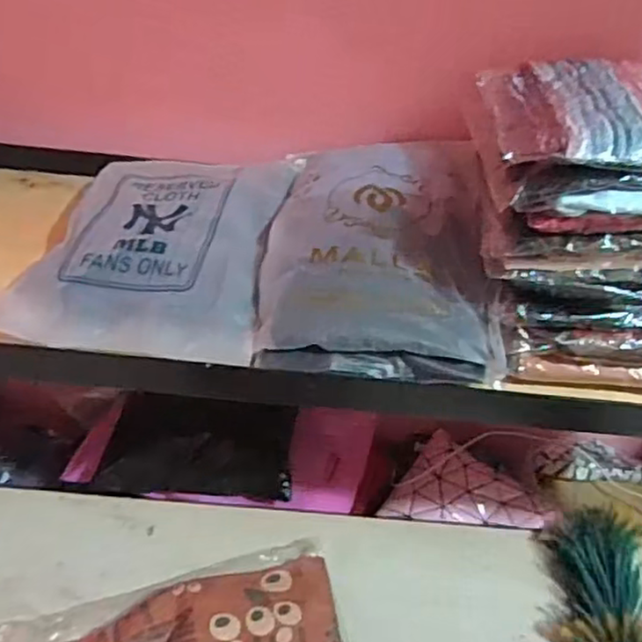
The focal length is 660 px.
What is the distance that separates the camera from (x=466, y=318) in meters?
0.70

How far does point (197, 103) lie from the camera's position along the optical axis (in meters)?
1.06

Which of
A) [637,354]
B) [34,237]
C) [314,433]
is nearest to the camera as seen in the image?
[637,354]

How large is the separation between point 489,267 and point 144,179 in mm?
475

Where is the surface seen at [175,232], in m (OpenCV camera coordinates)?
(-0.166, -0.104, 0.778)

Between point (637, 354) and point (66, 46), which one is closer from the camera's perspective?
point (637, 354)

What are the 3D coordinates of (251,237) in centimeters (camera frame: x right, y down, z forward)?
(-8.2, -10.0, 79.2)

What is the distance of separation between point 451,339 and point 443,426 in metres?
0.68

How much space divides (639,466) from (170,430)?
0.88 metres

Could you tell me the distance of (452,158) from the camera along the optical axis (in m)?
0.84

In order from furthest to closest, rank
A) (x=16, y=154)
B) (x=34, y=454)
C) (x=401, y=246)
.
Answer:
(x=34, y=454), (x=16, y=154), (x=401, y=246)

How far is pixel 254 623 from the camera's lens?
0.67 metres

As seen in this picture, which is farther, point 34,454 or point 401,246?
point 34,454

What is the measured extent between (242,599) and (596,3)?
0.86 metres

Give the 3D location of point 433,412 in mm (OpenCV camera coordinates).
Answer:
(222, 177, 1301)

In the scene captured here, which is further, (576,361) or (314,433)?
(314,433)

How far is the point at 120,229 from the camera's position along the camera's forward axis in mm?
778

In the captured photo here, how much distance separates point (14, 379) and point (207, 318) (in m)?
0.76

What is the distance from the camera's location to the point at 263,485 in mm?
1115

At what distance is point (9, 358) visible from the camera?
1288mm

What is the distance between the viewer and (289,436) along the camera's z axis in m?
1.15

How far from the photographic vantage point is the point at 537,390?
0.71 m

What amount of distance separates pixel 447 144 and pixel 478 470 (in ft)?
2.14
